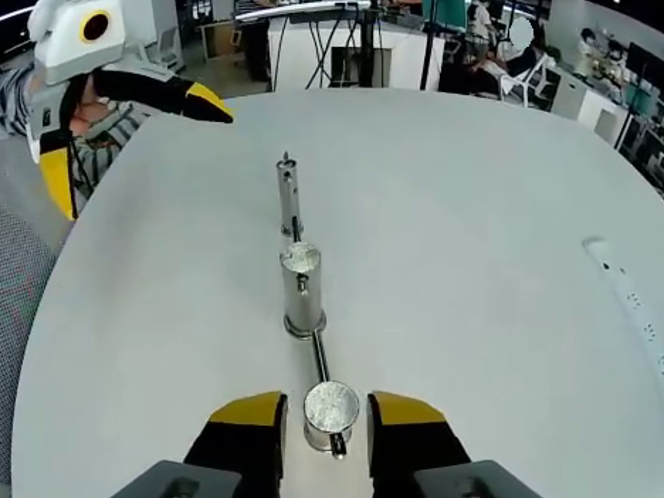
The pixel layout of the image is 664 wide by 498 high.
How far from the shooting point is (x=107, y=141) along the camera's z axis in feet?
2.12

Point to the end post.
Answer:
[331, 410]

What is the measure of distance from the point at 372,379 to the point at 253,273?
113mm

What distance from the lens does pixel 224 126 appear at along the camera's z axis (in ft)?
1.30

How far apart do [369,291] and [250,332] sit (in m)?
0.09

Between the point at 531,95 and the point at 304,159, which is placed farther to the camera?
the point at 531,95

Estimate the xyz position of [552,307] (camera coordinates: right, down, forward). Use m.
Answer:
(0.185, 0.045, 0.197)

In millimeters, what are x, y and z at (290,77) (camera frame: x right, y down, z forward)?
(-260, -1153, 1763)

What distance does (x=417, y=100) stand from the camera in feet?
1.62

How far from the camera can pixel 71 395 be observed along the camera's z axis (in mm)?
131

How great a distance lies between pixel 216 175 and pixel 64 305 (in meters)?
0.21

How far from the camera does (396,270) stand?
22.1 centimetres

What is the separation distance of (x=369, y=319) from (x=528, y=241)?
186 millimetres

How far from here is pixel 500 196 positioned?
29.5 centimetres

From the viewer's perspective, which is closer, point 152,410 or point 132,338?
point 152,410

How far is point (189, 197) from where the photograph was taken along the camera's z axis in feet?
0.91

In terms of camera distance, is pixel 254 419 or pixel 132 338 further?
pixel 132 338

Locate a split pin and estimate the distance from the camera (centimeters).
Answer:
[321, 363], 16.0 centimeters

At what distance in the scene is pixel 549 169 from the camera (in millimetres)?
363
